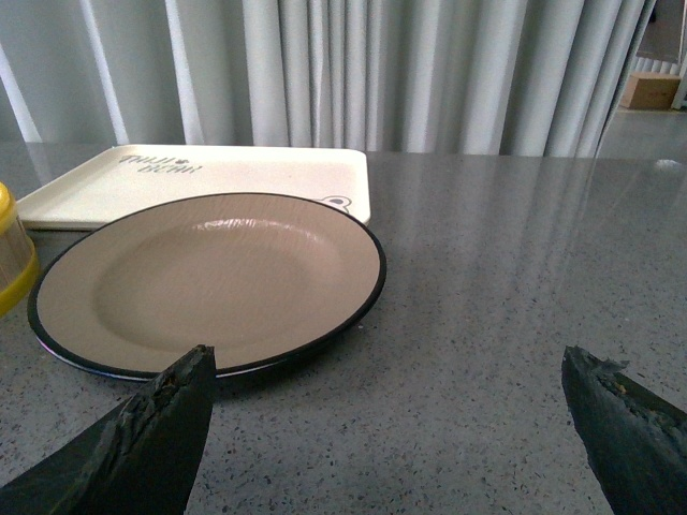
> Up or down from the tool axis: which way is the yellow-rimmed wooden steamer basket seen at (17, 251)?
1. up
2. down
2
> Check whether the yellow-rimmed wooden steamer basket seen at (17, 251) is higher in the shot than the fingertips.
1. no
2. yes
2
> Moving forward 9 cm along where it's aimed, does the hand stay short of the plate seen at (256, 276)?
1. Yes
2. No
1
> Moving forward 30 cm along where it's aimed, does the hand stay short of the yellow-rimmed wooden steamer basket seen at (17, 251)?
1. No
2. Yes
1
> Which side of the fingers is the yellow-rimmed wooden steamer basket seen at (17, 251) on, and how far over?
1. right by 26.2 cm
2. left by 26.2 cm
2
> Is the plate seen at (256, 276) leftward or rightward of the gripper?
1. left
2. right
1
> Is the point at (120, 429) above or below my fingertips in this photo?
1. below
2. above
1
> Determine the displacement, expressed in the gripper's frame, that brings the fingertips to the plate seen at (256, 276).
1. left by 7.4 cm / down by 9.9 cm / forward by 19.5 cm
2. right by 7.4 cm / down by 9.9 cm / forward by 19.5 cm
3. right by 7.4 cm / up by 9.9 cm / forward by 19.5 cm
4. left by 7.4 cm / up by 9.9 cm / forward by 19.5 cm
1
